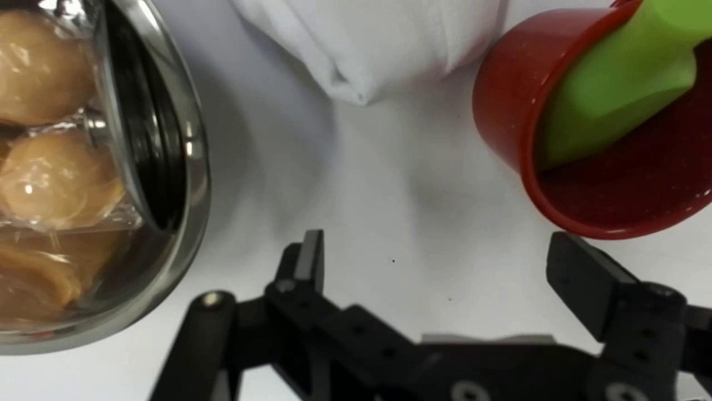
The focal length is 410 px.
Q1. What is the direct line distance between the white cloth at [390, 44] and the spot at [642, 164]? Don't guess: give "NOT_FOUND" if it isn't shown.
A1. 12.6cm

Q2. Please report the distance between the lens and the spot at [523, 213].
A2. 25.5cm

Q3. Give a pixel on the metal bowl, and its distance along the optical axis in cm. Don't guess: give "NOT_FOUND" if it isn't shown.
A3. [195, 161], 16.5cm

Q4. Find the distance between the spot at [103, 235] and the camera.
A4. 19.4cm

